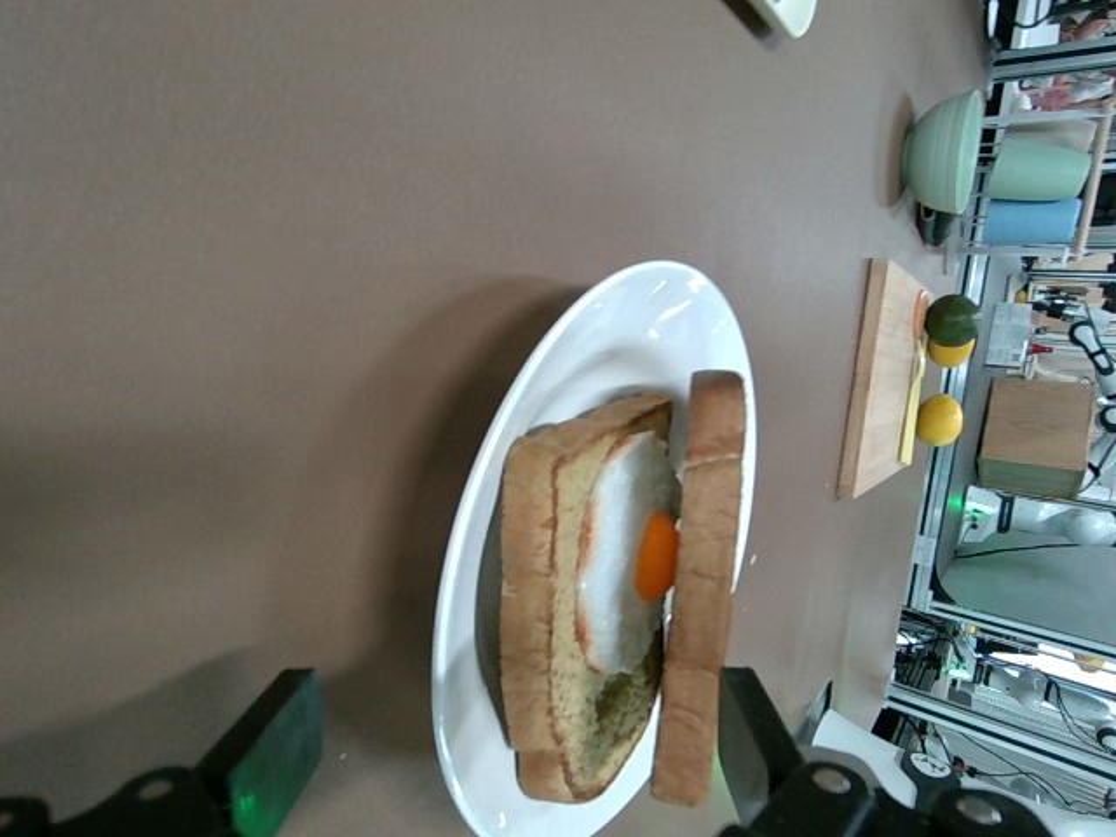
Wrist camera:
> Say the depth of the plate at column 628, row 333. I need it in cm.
From the viewpoint of this photo, the plate at column 628, row 333 is 24.9 centimetres away.
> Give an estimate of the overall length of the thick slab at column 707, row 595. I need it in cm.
Based on the photo, the length of the thick slab at column 707, row 595 is estimated at 13.7 centimetres.
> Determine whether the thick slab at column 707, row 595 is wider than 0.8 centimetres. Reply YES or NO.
YES
